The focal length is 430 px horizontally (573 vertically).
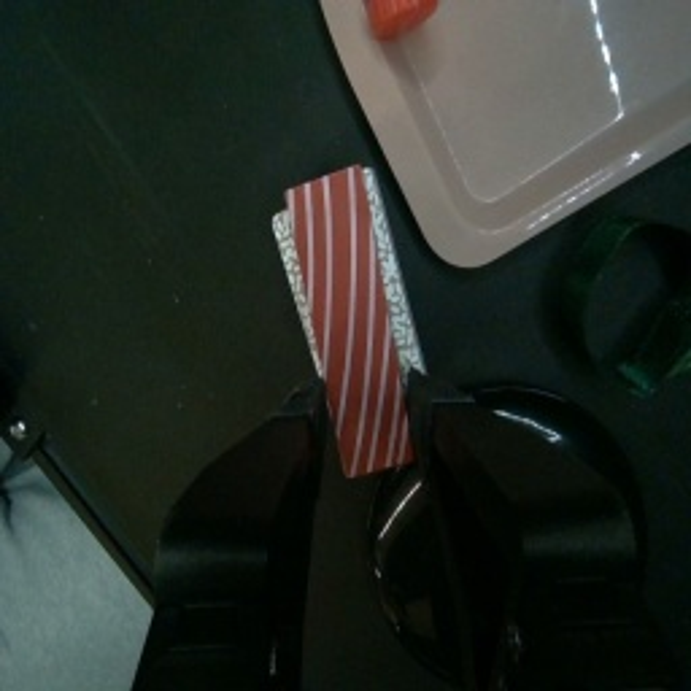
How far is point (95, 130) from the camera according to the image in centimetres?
17.6

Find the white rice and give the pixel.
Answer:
(408, 319)

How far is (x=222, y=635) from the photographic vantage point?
0.070 metres

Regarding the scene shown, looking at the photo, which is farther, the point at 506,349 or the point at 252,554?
the point at 506,349

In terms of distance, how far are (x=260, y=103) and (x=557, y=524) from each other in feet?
0.484

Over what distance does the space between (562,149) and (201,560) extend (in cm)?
14.8

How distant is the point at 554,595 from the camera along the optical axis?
7.0 cm

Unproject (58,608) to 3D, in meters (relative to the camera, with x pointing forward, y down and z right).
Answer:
(0.248, 0.116, -0.170)

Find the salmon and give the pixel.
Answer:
(346, 298)

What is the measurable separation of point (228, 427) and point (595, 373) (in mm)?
156

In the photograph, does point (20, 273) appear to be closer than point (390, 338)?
No

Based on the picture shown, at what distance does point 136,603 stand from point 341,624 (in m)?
0.122

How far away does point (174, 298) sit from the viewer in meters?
0.186

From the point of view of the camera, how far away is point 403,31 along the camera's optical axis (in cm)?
14.2

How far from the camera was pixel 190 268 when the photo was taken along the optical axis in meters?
0.182

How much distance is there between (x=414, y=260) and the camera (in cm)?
16.5

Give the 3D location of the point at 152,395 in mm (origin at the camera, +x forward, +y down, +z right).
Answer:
(198, 17, -90)

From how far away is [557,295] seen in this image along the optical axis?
16.0cm

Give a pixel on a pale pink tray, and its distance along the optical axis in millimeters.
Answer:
(514, 136), 148 millimeters

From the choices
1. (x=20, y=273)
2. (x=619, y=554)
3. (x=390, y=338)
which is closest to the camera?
(x=619, y=554)
